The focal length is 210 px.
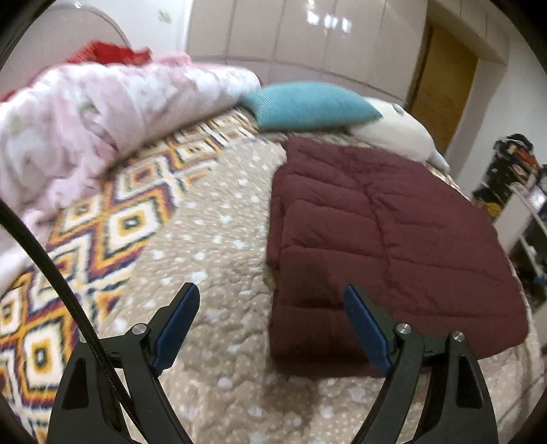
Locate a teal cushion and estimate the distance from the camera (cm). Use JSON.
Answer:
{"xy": [308, 106], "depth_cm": 53.0}

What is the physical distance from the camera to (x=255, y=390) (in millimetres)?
133

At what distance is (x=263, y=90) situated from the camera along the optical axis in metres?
0.620

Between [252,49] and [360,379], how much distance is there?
207.6 cm

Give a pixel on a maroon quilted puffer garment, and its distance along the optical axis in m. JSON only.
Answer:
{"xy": [386, 239], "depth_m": 0.178}

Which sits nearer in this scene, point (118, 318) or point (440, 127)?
point (118, 318)

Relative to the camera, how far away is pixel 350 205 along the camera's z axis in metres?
0.196

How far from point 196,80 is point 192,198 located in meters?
0.405

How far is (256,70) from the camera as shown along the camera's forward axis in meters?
1.472

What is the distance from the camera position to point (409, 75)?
123.9 cm

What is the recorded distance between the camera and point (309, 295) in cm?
13.9

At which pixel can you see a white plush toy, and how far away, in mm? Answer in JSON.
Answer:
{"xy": [393, 130], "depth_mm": 591}

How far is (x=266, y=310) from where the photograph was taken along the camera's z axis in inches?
7.43

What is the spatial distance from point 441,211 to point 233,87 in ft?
2.440

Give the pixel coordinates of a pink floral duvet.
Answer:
[85, 116]

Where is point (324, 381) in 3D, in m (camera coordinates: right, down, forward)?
(0.045, 0.132, 0.143)

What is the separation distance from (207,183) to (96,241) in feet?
0.647

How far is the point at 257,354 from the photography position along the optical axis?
15.6 cm

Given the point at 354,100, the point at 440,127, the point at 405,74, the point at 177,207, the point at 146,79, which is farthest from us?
the point at 440,127

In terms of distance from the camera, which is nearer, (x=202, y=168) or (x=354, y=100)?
(x=202, y=168)

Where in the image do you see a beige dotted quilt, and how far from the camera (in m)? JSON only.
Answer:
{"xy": [212, 239], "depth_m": 0.245}

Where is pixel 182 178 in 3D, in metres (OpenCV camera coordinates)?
(-0.159, -0.090, 0.343)
